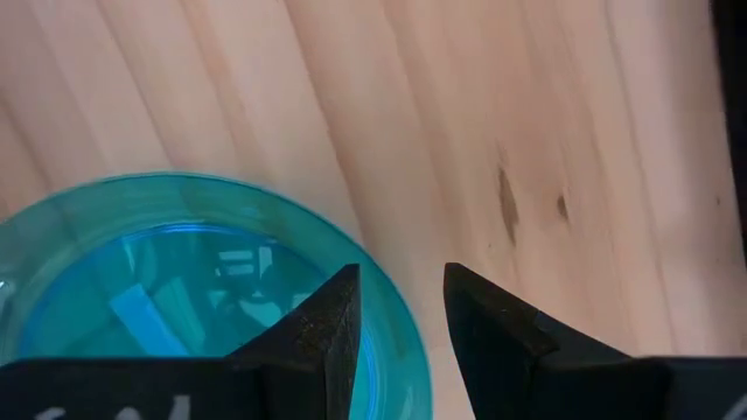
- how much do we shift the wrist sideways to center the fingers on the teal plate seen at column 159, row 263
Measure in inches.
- left: 3.2 inches
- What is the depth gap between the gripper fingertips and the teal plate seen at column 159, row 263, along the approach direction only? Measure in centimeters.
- 1.8 centimeters
